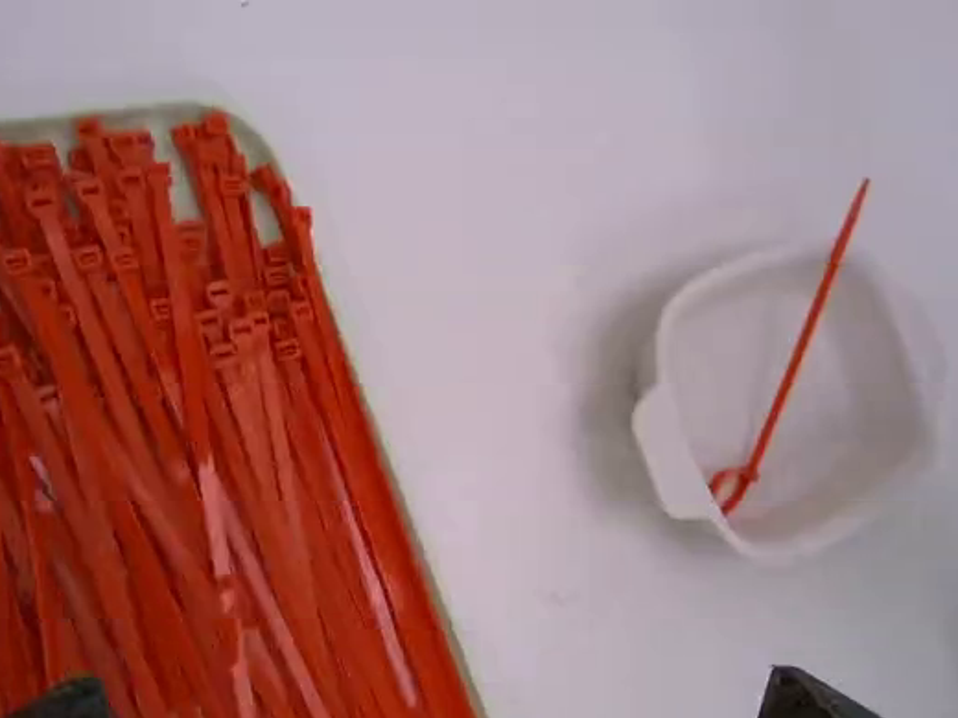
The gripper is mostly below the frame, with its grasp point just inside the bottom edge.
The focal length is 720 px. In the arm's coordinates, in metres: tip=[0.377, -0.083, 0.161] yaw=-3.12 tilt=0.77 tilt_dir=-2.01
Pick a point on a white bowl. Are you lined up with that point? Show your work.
White bowl: pixel (853, 440)
Going straight down, the gripper lands at: (243, 647)
Offset right in the picture ≈ 0.349 m
Offset up in the picture ≈ 0.106 m
Picture right, in the arm's axes = (cos(yaw), sin(yaw)) = (cos(-3.12), sin(-3.12)) = (-1.000, -0.022)
Picture up, in the arm's axes = (-sin(yaw), cos(yaw)) = (0.022, -1.000)
Move = offset right × picture right + offset up × picture up = 0.349 × (-1.000, -0.022) + 0.106 × (0.022, -1.000) = (-0.347, -0.114) m
Target = tip + move = (0.377, -0.083) + (-0.347, -0.114) = (0.030, -0.197) m
Length of the move = √((-0.347)² + (-0.114)²) = 0.365 m
Lined up (within 0.02 m)? 0.365 ≥ 0.02, so no
